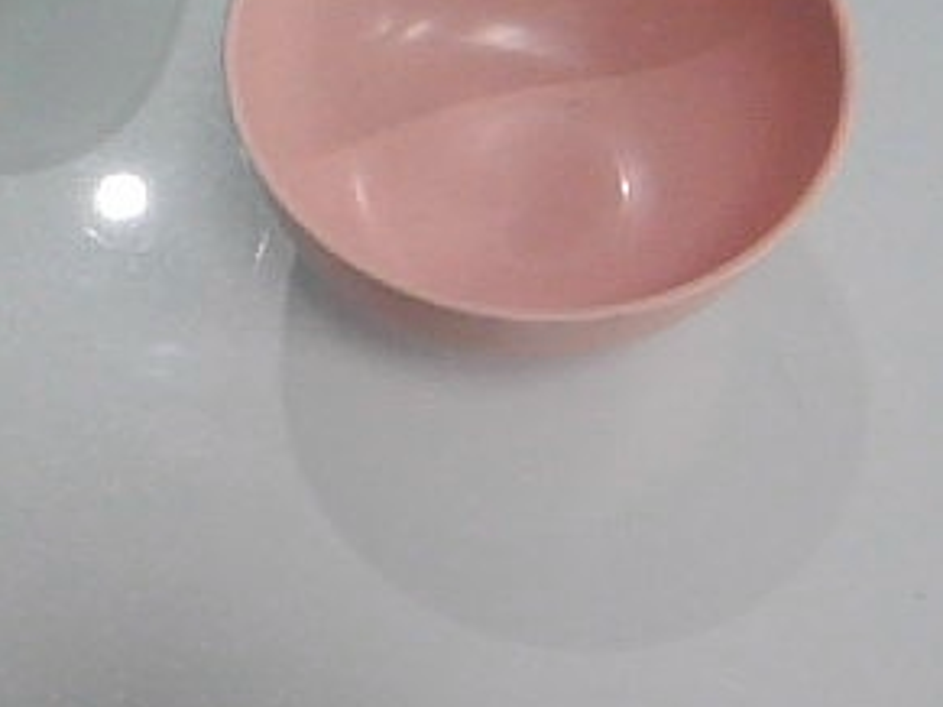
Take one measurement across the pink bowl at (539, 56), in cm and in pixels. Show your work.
Real size ≈ 13.5 cm
Edge pixels: (224, 59), (846, 73)
Apparent size = √((846 − 224)² + (73 − 59)²) = 622 px
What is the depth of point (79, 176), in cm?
40.5
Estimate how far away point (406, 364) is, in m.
0.38
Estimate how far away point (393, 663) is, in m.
0.35
